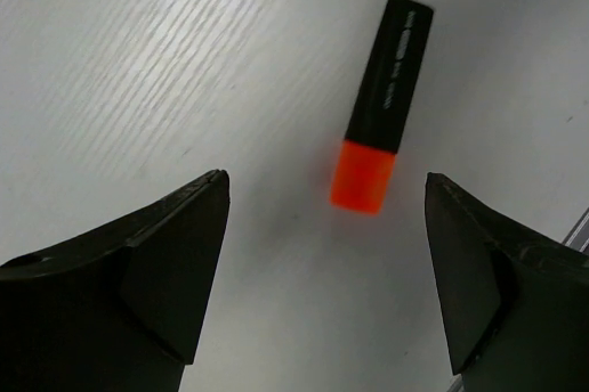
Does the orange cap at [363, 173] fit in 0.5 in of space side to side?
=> no
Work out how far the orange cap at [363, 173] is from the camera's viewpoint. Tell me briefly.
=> Looking through the camera, the orange cap at [363, 173] is about 8.4 in away.
